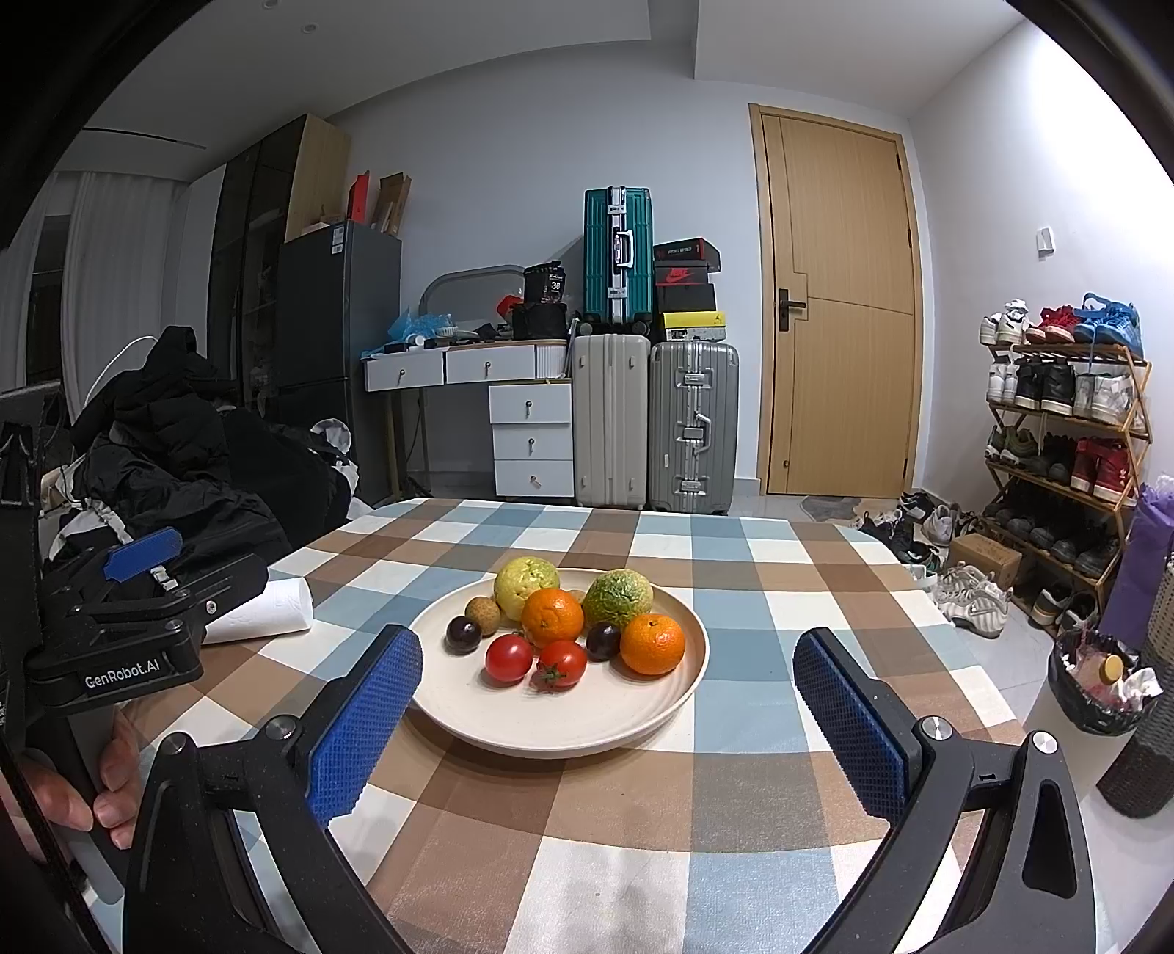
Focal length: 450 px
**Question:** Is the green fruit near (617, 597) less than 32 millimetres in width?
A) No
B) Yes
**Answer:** A

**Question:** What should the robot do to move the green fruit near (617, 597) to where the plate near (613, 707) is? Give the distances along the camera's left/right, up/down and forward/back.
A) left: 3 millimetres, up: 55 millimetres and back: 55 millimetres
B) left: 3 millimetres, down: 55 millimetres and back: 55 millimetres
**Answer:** B

